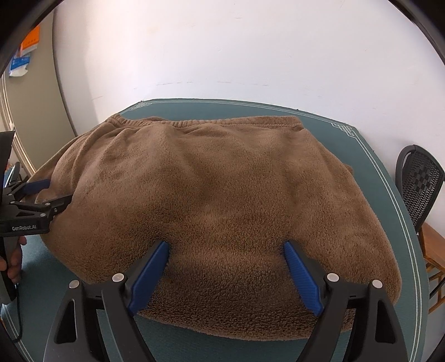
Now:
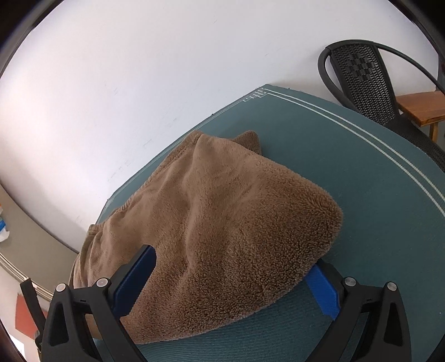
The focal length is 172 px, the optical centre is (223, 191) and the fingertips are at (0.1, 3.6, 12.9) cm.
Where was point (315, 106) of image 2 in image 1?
[388, 186]
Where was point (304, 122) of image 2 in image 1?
[378, 193]
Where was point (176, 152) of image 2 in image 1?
[272, 120]
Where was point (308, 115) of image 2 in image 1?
[382, 190]
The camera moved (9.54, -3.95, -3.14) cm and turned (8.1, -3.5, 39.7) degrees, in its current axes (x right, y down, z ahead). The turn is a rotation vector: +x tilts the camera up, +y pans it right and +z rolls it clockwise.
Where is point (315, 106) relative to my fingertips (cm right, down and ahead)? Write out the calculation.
In image 1: (388, 186)
Lens distortion: too large to triangulate
Depth ≈ 23.6 cm
Right of the camera ≈ 15.7 cm
Down from the camera ≈ -14.4 cm
From the fingertips = (right, down, depth) − fingertips = (15.7, -14.4, 23.6) − (0.1, 3.6, 12.9) = (15.6, -18.0, 10.7) cm
Between the fingers? no
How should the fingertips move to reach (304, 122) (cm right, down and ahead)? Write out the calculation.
In image 1: (378, 193)
Lens distortion: too large to triangulate
Depth ≈ 22.5 cm
Right of the camera ≈ 12.4 cm
Down from the camera ≈ -10.5 cm
From the fingertips = (right, down, depth) − fingertips = (12.4, -10.5, 22.5) − (0.1, 3.6, 12.9) = (12.3, -14.1, 9.6) cm
Between the fingers? no
